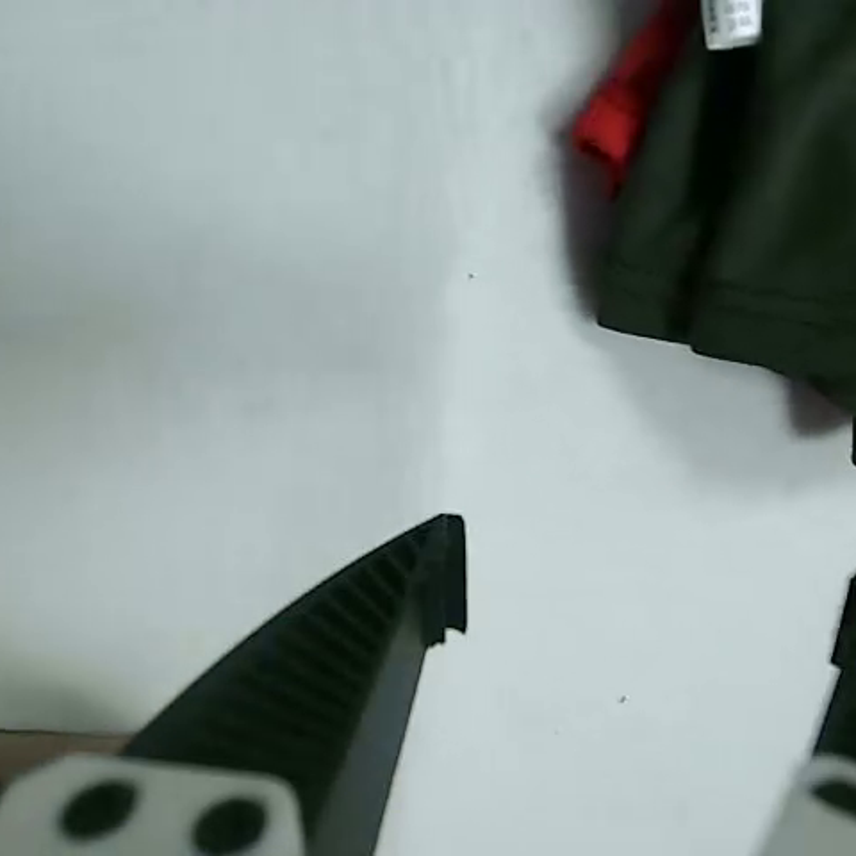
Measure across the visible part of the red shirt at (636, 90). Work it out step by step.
Physical size ~ 1.3 cm
Endpoints: (607, 76), (655, 99)
Size in the image = sqrt((655 - 607)**2 + (99 - 76)**2) = 53 px
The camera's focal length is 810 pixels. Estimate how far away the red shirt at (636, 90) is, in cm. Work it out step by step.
Depth = focal length * physical size / size in the image = 810 * 1.3 / 53 = 19.9 cm
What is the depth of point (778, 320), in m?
0.193
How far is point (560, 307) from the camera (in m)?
0.216
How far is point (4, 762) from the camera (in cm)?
19.1
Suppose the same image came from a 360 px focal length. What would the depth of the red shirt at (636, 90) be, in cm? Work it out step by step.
Depth = focal length * physical size / size in the image = 360 * 1.3 / 53 = 8.8 cm
